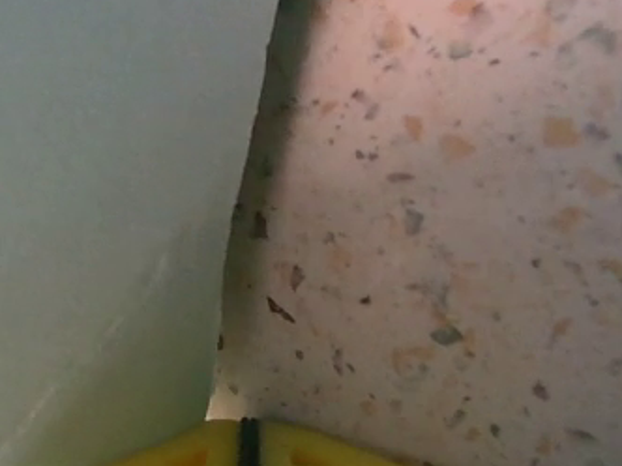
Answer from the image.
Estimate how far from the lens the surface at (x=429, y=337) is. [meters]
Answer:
0.08 m
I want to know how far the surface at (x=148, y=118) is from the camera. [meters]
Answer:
0.06 m
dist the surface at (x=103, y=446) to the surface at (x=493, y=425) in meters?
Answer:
0.04 m
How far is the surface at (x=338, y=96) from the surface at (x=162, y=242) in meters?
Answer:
0.02 m
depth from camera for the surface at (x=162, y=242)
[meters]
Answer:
0.07 m
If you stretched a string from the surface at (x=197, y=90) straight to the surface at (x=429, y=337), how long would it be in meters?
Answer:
0.03 m
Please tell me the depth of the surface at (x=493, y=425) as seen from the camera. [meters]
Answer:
0.07 m
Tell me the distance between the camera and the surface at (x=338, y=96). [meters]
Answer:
0.07 m
